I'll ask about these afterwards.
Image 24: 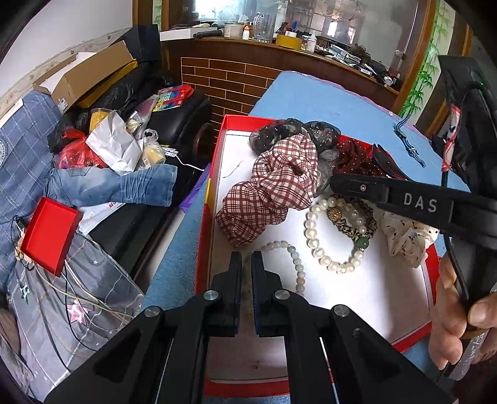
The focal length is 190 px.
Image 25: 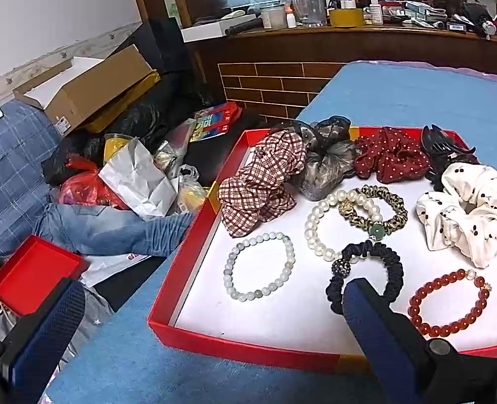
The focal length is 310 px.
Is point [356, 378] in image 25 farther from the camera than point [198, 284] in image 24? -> Yes
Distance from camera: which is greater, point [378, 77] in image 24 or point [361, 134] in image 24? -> Point [378, 77] in image 24
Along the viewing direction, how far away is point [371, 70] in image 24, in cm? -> 52.3 centimeters
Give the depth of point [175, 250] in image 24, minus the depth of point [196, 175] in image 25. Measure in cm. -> -82.0 centimeters
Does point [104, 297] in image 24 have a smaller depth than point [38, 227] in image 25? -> Yes
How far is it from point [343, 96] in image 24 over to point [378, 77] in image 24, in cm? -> 33.9 centimeters
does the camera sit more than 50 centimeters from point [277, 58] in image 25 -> Yes
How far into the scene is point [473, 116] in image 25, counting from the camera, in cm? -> 39.4 centimeters
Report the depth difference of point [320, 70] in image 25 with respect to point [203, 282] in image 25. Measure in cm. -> 68.7 centimeters
